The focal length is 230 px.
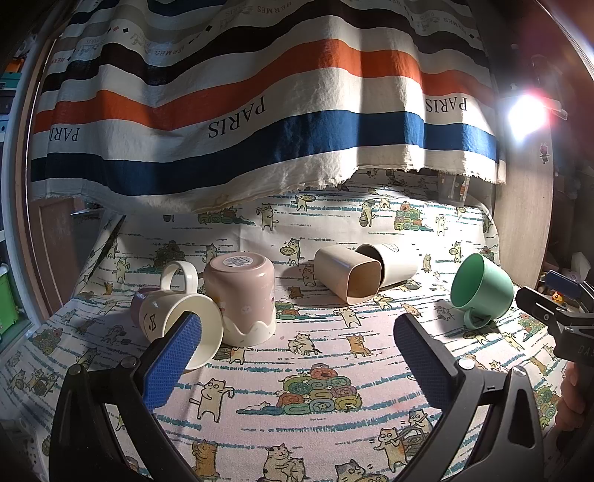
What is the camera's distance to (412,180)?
1.919 ft

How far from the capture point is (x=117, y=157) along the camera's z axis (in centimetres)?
28.5

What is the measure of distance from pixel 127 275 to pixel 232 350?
0.317 metres

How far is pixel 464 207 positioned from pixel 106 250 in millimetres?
825

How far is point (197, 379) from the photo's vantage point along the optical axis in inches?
7.31

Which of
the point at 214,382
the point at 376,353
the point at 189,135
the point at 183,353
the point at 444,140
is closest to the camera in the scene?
the point at 183,353

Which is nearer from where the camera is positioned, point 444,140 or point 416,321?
point 416,321

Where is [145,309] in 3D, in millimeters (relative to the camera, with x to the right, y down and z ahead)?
(-157, 64, 194)

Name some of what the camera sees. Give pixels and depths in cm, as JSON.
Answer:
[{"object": "cream mug", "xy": [210, 326], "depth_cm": 23.1}, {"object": "cat-print tablecloth", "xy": [316, 371], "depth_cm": 20.9}, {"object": "striped cloth", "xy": [260, 122], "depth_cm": 31.2}]

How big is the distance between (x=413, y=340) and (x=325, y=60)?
1.245ft

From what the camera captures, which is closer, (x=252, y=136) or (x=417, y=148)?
(x=252, y=136)

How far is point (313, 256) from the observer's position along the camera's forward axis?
17.36 inches

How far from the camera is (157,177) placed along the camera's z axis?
0.331 meters

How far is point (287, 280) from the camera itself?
0.415 m

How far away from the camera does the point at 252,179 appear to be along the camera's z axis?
319mm

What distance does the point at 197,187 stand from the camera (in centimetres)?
34.1

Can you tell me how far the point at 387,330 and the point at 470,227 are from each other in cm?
41.5

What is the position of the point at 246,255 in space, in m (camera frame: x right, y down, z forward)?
(-0.061, 0.009, 0.275)
